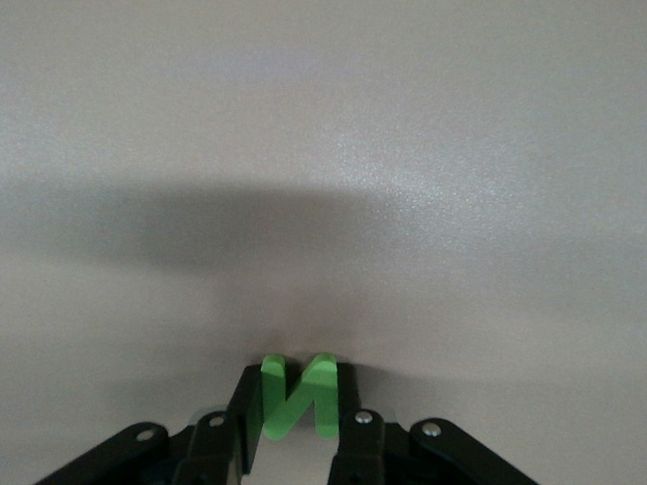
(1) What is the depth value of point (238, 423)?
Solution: Approximately 0.121m.
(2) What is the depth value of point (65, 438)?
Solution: Approximately 0.158m.
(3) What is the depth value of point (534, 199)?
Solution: Approximately 0.148m.
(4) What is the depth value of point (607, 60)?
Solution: Approximately 0.143m.
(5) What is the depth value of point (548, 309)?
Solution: Approximately 0.152m.
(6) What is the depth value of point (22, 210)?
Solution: Approximately 0.151m.
